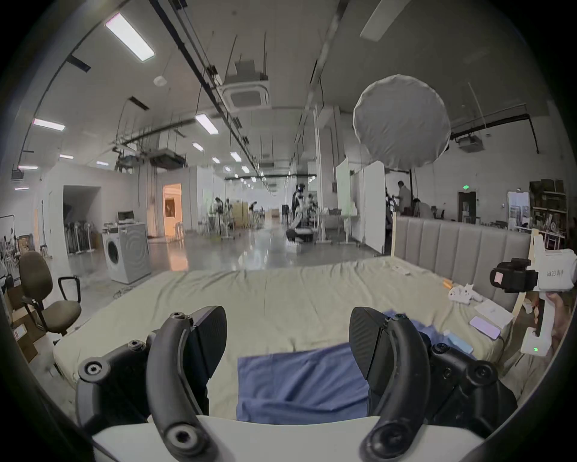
### How much distance separates the camera from pixel (x=292, y=178)? Roughly is fine. Answer in a sentence.
I'd say 7.6 m.

### Is pixel (x=301, y=157) less than 3.1 m out from the lens? Write 1 for yes and 0 for no.
0

### Which is the closer of the two, pixel (x=310, y=117) or pixel (x=161, y=158)? Tell me briefly.
Pixel (x=161, y=158), it seems.

### For this image, is pixel (x=147, y=244) less than 1 m away from the camera? Write 1 for yes and 0 for no.
0

### depth from camera for pixel (x=238, y=188)
Roughly is fine. Answer in a sentence.
It's about 7.4 m away.

### How far into the scene is pixel (x=263, y=104), counting from the camera? Roughly is fine. Answer in a sentence.
I'd estimate 3.1 m.

### Pixel (x=147, y=244) and pixel (x=292, y=178): distance? Roughly is fine. Tell me briefly.
6.5 m or so.

